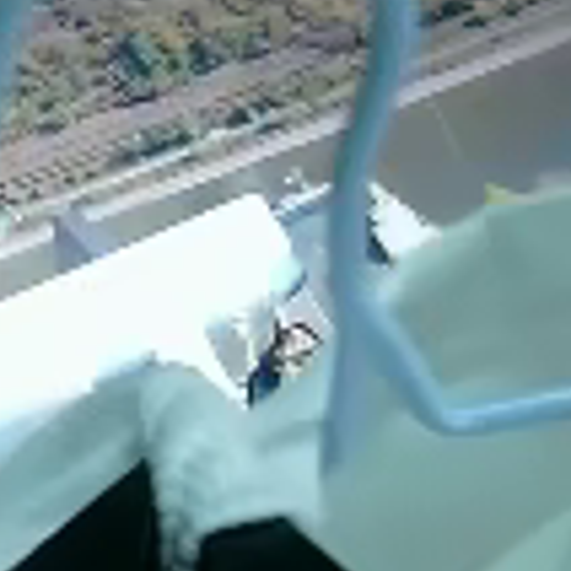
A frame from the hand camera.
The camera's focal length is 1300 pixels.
What's the spatial distance between the spot at <18, 342> and the spot at <137, 13>?
1: 21.7 cm 2: 84.2 cm 3: 42.8 cm 4: 165.6 cm
1: 21.7 cm
distance from camera to the spot at <212, 266>?
1: 38.3 cm 2: 69.2 cm 3: 225.6 cm 4: 124.9 cm
2: 69.2 cm
Estimate depth: the spot at <460, 115>.
1: 7.5 cm 2: 35.4 cm 3: 16.3 cm 4: 77.3 cm
4: 77.3 cm
How far does the spot at <45, 239> lie from the point of view of this shot?
1: 67.6 cm 2: 38.5 cm
1: 67.6 cm
Tell which is farther away: the spot at <18, 342> or the spot at <137, 13>.
1: the spot at <18, 342> 2: the spot at <137, 13>
2: the spot at <137, 13>
Depth reading at the spot at <72, 277>?
1: 137.1 cm 2: 573.2 cm 3: 67.0 cm 4: 280.3 cm
3: 67.0 cm
Is the spot at <56, 158> more than 33 cm from where the picture was taken?
1: No 2: Yes
2: Yes
